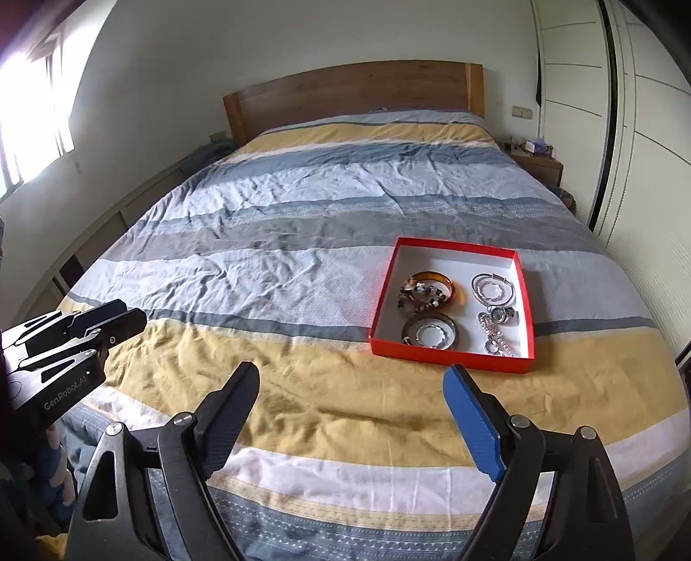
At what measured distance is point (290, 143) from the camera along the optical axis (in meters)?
1.304

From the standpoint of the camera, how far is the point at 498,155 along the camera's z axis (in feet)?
3.037

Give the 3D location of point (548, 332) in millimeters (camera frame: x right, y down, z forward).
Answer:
(276, 54, 296)

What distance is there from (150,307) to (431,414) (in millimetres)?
566

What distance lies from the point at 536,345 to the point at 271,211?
688 millimetres

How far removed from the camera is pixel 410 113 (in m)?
1.283

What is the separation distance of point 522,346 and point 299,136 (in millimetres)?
1500

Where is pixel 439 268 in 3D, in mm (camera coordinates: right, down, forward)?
(145, -43, 422)

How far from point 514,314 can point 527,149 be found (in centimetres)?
172.6

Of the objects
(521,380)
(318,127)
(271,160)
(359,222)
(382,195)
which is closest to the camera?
(521,380)

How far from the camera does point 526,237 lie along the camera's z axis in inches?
18.22

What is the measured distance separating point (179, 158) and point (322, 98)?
4.031 feet

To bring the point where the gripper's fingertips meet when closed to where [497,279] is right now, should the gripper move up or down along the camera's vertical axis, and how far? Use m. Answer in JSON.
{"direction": "up", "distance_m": 0.060}

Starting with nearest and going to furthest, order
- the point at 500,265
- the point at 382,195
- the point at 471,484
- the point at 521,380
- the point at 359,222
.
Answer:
1. the point at 471,484
2. the point at 521,380
3. the point at 500,265
4. the point at 359,222
5. the point at 382,195

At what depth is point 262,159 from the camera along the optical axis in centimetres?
123.0

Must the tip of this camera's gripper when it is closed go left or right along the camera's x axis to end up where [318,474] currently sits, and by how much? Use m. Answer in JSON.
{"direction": "left", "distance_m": 0.035}

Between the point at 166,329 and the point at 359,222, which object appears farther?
the point at 359,222

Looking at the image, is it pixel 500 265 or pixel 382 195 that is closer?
pixel 500 265

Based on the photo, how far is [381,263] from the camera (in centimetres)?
45.1

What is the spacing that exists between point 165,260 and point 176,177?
1613 mm

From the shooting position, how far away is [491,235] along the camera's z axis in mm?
465

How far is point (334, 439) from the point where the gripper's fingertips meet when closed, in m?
0.176

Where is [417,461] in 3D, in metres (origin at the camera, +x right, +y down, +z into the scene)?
(0.066, 0.167, 0.222)

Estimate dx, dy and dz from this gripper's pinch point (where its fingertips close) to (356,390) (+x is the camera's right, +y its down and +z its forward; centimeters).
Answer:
(0.5, 7.4, 16.1)

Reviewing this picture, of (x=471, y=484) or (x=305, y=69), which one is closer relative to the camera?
(x=471, y=484)

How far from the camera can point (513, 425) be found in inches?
2.64

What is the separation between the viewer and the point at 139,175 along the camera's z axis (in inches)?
50.29
